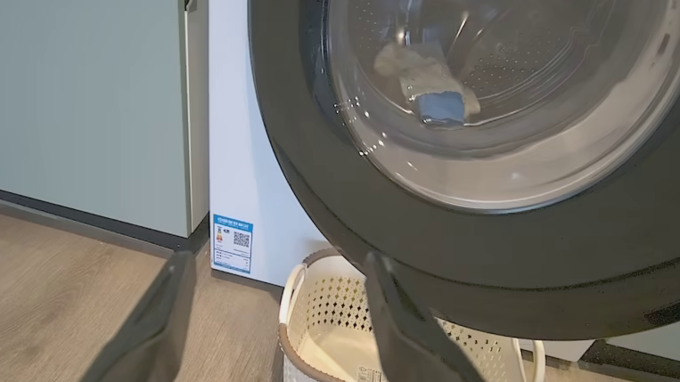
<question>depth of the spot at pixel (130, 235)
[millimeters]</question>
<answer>Approx. 781mm.</answer>
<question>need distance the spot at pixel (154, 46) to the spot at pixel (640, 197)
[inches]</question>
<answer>Approx. 20.3in.</answer>
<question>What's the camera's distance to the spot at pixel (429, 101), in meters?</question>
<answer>Approx. 0.514m.</answer>
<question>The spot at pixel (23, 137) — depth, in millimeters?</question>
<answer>Approx. 651mm.</answer>
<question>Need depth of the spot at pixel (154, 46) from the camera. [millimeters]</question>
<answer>Approx. 530mm.</answer>
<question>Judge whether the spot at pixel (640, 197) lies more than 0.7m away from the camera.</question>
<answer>No.</answer>
